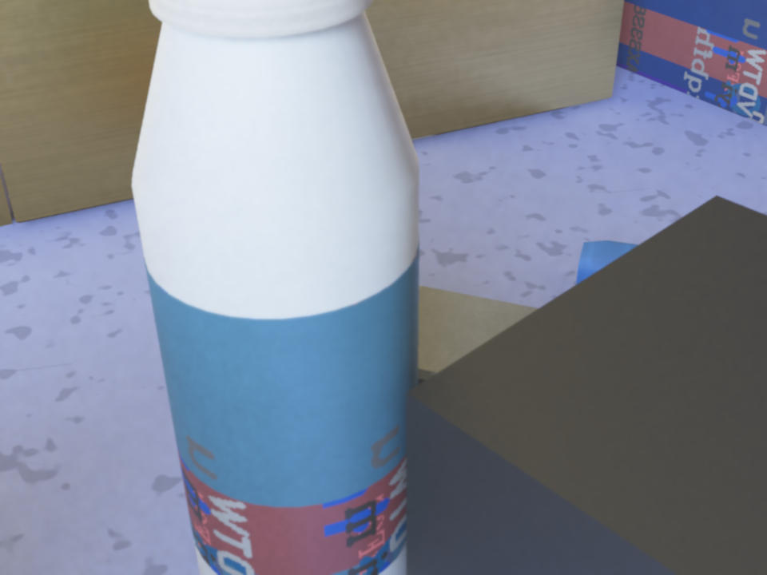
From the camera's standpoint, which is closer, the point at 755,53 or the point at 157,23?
the point at 157,23

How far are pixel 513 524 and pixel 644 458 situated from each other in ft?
0.07

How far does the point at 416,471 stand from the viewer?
0.16 m

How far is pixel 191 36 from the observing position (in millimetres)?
128

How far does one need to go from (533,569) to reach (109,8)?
206 millimetres

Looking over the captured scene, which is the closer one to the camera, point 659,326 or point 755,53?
point 659,326

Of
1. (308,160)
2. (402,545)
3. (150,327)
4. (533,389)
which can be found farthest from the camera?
(150,327)

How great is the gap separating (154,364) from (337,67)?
5.52 inches

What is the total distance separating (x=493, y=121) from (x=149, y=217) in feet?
0.77

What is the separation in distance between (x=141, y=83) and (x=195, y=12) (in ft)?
0.60

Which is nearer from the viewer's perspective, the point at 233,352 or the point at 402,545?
the point at 233,352

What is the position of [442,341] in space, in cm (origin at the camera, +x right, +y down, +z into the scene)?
(1.2, 1.1, 20.8)

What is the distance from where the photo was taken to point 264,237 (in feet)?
0.44

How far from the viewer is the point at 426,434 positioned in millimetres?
152

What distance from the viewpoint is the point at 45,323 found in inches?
10.50

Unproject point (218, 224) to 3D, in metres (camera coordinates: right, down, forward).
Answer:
(-0.022, -0.008, 0.133)

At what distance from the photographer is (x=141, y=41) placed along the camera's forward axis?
0.29 meters

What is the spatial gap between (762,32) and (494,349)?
0.780ft

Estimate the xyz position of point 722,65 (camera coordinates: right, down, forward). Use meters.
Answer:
(0.122, -0.080, 0.363)

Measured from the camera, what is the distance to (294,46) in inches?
5.00

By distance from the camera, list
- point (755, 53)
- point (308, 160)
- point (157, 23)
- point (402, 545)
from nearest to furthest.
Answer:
1. point (308, 160)
2. point (402, 545)
3. point (157, 23)
4. point (755, 53)

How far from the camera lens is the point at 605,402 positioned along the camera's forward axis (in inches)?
5.85

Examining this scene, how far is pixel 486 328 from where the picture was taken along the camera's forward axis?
8.34 inches
